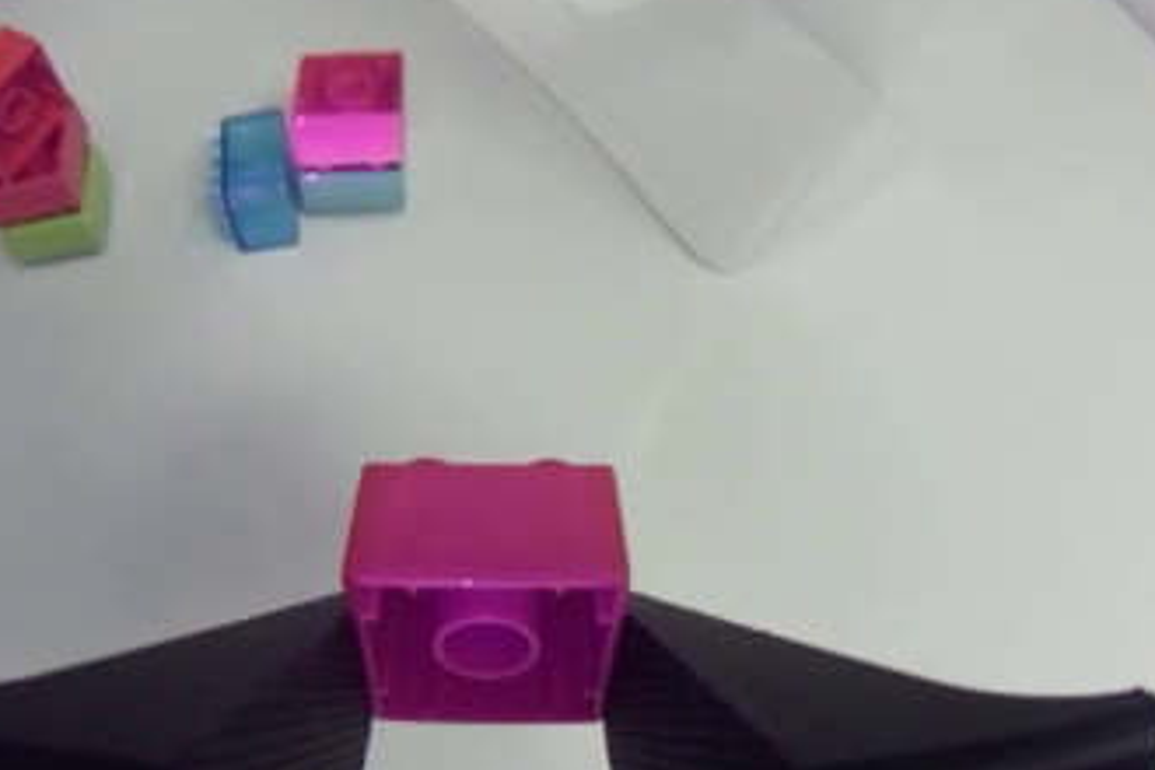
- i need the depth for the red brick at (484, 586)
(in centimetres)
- 8.9 cm
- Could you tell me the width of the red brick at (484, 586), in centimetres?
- 3.3 cm
